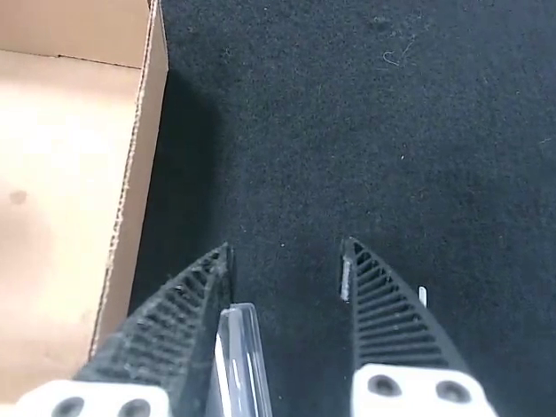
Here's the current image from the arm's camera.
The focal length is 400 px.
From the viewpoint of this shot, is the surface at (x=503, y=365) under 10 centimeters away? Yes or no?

No.

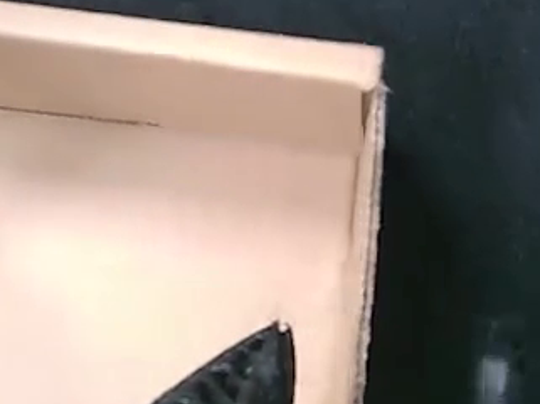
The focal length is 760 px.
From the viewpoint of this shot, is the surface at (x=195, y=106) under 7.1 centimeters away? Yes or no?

No.

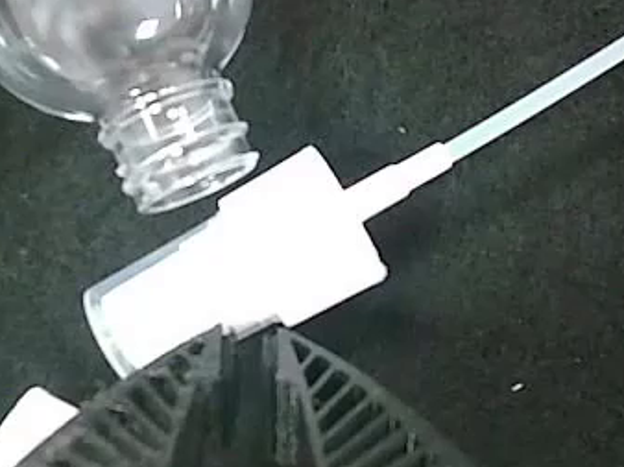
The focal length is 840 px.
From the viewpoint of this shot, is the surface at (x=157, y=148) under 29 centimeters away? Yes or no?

Yes.

